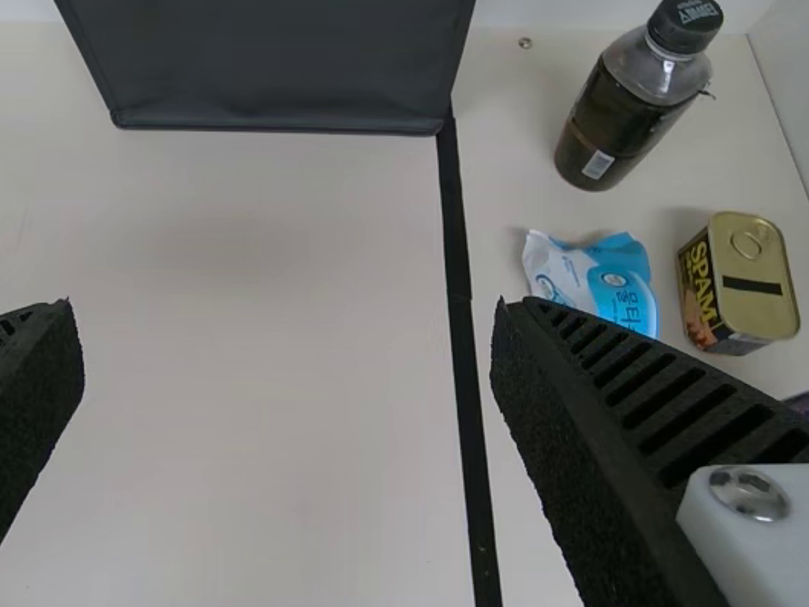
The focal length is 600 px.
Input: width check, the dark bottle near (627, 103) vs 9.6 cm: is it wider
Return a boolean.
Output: false
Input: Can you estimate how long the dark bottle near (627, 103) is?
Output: around 16.9 cm
